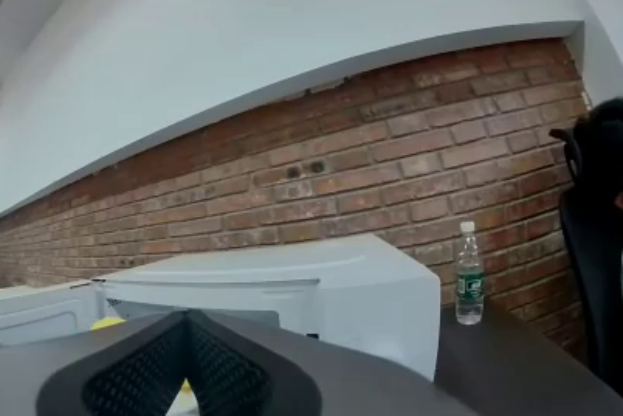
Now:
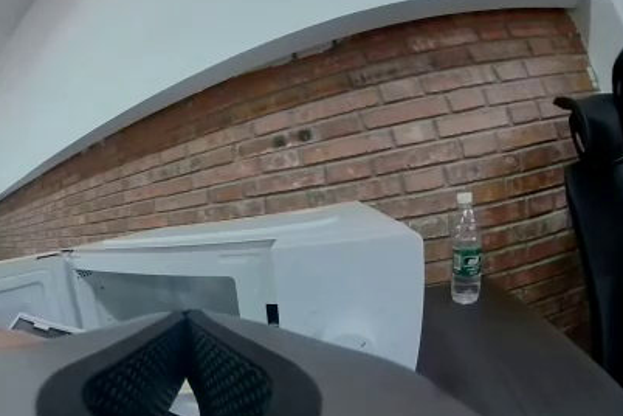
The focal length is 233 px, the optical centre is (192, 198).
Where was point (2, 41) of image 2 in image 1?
[14, 58]
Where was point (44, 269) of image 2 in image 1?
[76, 298]
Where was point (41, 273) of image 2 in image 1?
[73, 303]
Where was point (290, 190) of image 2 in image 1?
[303, 219]
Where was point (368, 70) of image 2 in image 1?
[377, 106]
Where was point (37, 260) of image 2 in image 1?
[70, 289]
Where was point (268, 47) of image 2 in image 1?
[285, 83]
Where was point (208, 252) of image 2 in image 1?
[253, 288]
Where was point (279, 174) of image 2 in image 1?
[293, 204]
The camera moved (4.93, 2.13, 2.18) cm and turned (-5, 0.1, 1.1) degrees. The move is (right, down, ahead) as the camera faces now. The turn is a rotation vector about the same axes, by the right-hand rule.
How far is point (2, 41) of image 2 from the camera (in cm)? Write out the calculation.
Same point in image 1: (14, 58)
Lens distortion: too large to triangulate
Depth by eye ≈ 183.9 cm
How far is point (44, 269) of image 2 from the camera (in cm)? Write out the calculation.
Same point in image 1: (76, 298)
Lens distortion: too large to triangulate
Depth by eye ≈ 31.5 cm
